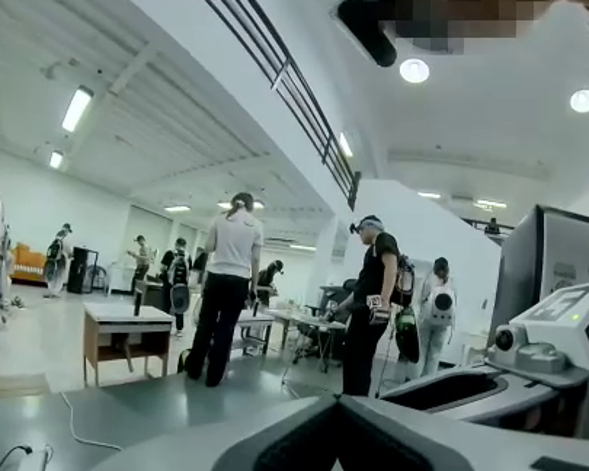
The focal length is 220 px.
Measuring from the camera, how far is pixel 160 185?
4663 millimetres

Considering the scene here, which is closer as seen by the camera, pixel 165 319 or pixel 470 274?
pixel 165 319

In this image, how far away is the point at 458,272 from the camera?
10.746 feet

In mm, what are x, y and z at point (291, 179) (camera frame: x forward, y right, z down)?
(3213, -49, -799)

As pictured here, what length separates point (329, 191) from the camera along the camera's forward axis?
11.901 feet

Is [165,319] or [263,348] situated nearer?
[165,319]

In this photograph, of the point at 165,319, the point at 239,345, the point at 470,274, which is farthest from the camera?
the point at 470,274

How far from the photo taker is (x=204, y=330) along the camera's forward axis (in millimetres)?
1633

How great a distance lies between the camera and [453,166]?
5.857 metres

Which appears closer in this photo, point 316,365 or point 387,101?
point 316,365

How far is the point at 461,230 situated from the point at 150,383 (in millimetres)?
5011

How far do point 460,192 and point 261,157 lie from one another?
7134mm

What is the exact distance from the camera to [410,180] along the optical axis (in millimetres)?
7397

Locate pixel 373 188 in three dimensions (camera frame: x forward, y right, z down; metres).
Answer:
(4.717, 1.687, -1.091)

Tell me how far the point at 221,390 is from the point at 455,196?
889.6 cm

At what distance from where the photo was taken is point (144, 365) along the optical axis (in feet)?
5.422

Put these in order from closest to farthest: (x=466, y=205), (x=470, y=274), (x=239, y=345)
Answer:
(x=239, y=345)
(x=470, y=274)
(x=466, y=205)

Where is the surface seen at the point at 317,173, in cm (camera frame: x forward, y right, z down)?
(324.8, 32.2, -90.7)

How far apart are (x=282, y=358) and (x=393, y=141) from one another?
6403 millimetres

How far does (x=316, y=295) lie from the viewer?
362.8 centimetres

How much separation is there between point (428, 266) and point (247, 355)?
3.398 m

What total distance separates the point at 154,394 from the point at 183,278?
239.7cm

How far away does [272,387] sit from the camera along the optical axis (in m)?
1.655
